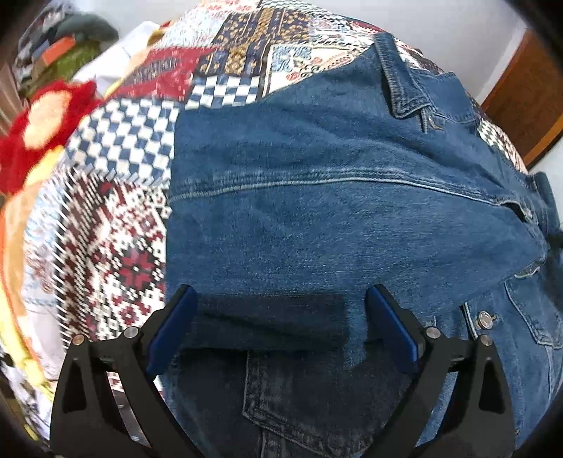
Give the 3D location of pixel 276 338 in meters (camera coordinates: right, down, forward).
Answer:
(-0.003, 0.063, 0.111)

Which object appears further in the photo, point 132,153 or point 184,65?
point 184,65

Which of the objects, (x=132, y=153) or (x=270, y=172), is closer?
(x=270, y=172)

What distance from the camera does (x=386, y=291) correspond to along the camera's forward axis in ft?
0.320

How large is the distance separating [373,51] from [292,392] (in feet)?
0.971

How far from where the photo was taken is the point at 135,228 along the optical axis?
0.555ft

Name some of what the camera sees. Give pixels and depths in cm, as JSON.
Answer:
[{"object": "patchwork quilt", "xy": [225, 88], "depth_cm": 22.0}, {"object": "denim jacket", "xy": [334, 218], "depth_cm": 13.1}, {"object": "patchwork bedspread", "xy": [116, 218], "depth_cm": 16.9}]

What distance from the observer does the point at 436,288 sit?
0.112 metres

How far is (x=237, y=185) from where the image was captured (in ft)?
0.479

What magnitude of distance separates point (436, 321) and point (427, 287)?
0.024 meters

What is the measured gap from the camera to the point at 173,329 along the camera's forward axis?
0.077 metres

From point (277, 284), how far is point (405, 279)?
0.260 ft

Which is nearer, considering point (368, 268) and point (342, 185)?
point (368, 268)

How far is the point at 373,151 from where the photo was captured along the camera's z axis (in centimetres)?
15.6

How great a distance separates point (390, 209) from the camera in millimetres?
135

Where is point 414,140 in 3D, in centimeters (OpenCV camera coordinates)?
(12.7, -8.4, 16.7)

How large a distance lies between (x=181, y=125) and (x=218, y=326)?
177 millimetres

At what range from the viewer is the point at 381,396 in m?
0.083
